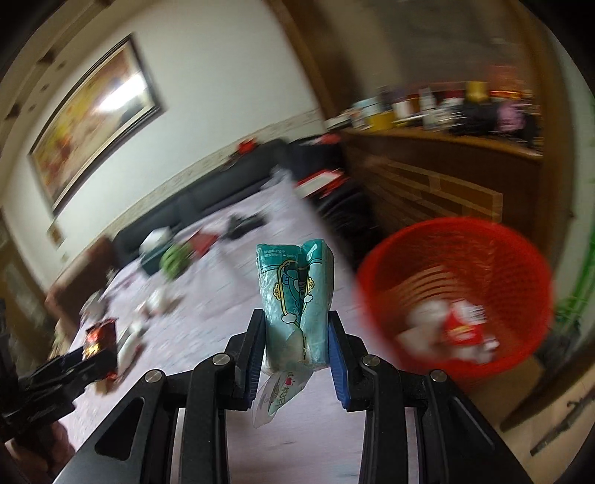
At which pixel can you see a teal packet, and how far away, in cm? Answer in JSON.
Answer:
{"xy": [296, 294], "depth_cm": 11.5}

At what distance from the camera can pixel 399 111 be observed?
60.8 centimetres

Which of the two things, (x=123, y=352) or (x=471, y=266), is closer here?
(x=471, y=266)

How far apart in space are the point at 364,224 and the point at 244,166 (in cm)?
97.0

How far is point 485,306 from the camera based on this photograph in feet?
0.720

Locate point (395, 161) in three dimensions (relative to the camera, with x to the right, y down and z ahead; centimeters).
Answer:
(33.2, -31.1, 64.4)

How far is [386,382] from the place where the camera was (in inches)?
2.47

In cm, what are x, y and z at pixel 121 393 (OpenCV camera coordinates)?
(-29.1, 23.0, 25.1)

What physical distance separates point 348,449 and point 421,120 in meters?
0.709

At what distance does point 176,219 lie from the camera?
1.593m

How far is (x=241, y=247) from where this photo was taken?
1.641 ft

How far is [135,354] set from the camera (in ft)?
1.064

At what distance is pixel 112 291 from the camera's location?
620 millimetres

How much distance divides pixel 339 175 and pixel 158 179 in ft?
5.014

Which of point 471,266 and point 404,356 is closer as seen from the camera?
point 404,356

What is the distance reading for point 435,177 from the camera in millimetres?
499

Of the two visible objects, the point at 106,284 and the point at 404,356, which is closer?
the point at 404,356

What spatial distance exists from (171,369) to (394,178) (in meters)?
0.819
